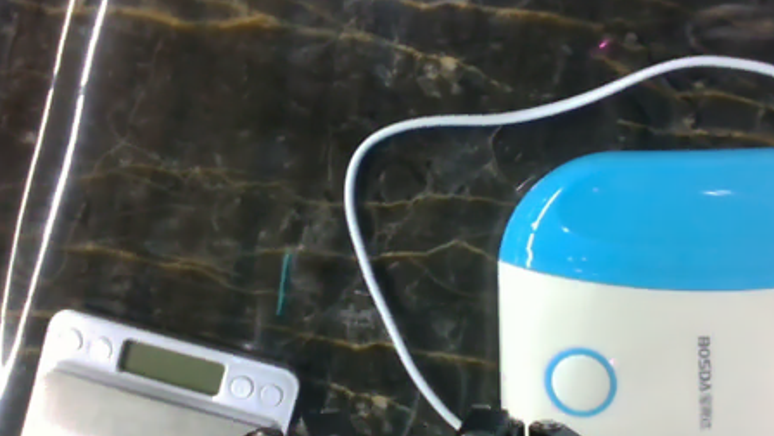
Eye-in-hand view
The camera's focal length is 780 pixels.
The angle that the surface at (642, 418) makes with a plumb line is 82 degrees.
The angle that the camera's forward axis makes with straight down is 4 degrees.
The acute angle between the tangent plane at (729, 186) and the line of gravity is 72 degrees.
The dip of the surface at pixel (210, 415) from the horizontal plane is 5 degrees.
